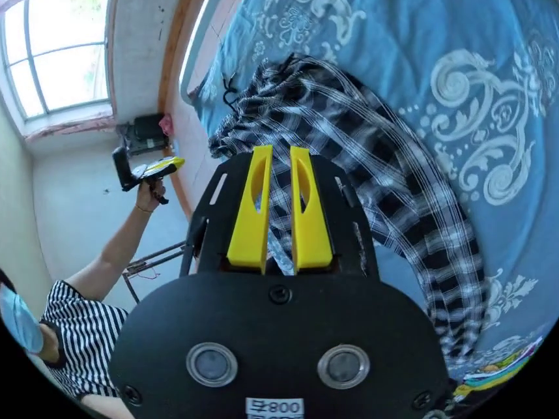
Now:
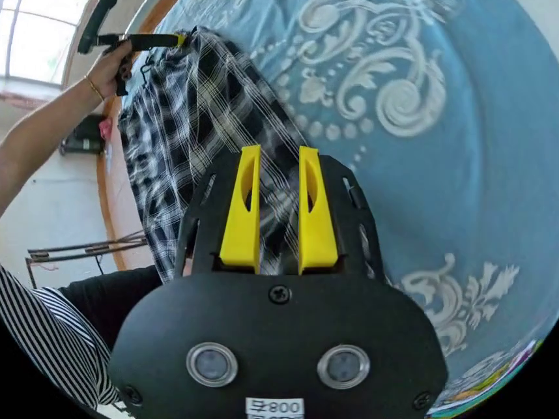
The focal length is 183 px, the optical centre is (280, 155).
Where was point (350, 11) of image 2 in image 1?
[480, 87]
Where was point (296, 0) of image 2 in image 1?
[423, 54]
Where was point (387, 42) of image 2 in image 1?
[503, 130]
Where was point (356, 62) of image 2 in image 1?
[479, 145]
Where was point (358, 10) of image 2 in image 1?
[487, 88]
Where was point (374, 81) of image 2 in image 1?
[488, 164]
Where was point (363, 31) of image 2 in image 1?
[488, 114]
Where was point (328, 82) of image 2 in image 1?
[455, 160]
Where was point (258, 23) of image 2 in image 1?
[383, 75]
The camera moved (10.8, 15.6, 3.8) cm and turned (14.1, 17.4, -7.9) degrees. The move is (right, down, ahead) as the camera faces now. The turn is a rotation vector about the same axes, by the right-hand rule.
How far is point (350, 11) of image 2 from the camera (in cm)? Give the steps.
Match in image 1: (480, 87)
Lens distortion: too large to triangulate
Estimated depth ≈ 16.5 cm
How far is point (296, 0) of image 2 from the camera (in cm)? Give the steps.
Match in image 1: (423, 54)
Lens distortion: too large to triangulate
Estimated depth ≈ 19.7 cm
